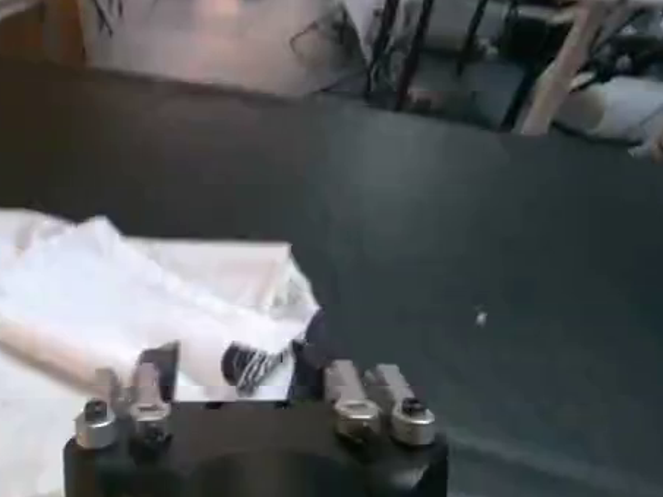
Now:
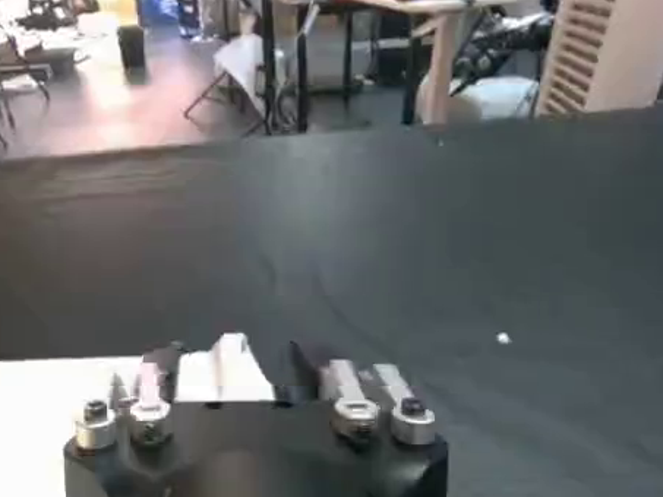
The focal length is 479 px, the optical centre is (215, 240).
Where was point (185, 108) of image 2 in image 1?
[291, 35]
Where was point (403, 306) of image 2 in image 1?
[414, 278]
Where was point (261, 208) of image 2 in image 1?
[333, 173]
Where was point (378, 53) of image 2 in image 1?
[514, 20]
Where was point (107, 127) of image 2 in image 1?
[210, 38]
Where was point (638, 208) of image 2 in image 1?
[644, 257]
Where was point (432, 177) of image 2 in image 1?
[484, 184]
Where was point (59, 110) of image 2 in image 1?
[166, 8]
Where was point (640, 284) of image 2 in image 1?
[601, 313]
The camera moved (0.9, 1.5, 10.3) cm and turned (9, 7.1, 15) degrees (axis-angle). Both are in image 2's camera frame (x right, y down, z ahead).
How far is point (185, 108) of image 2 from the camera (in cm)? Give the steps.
Same point in image 1: (291, 35)
Lens distortion: small
Corrected for the turn = (291, 35) rotated by (-9, -7.1, -15) degrees = (186, 115)
Shift in y = 115 - 108 = 7 px, too small to triangulate
Depth by eye ≈ 358.9 cm
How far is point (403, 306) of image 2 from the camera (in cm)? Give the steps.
Same point in image 1: (414, 278)
Lens distortion: small
Corrected for the turn = (414, 278) rotated by (-9, -7.1, -15) degrees = (363, 307)
Shift in x = 363 - 403 = -40 px
Pixels from centre = 363 - 215 = 148 px
Depth = (focal length * move right - pixels from centre * move ahead) / shift = (479 * 0.9 - 148 * 10.3) / (-40) = (431.1 - 1524.4) / (-40) = -1093.3 / (-40) = 27.3 cm
